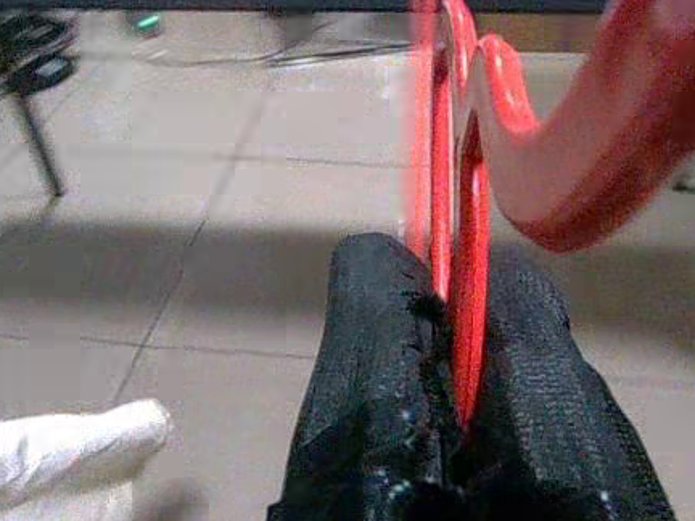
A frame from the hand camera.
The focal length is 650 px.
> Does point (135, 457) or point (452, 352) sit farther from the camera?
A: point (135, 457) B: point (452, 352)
A
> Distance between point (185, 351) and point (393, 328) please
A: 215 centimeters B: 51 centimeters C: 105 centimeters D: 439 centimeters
C
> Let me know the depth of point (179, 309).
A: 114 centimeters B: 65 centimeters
A
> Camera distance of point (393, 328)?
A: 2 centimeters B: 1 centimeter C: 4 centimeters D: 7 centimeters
D
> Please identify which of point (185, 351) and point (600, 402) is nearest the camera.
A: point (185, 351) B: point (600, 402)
B
